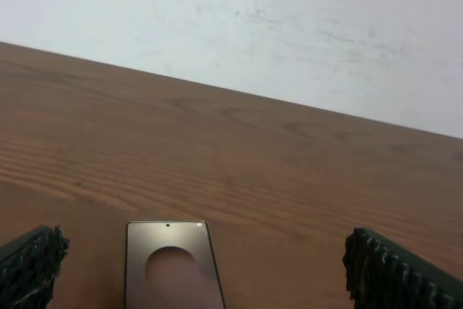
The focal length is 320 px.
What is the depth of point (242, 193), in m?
0.372
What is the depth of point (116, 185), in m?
0.342
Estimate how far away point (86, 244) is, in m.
0.274
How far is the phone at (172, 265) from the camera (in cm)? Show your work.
Actual span ≈ 7.5 cm
Edge pixels: (126, 265), (214, 265)
Span in the image = 214 − 126 = 88 px
Distance from the camera = focal length × actual span ÷ span in the image = 320 × 7.5 ÷ 88 = 27.3 cm
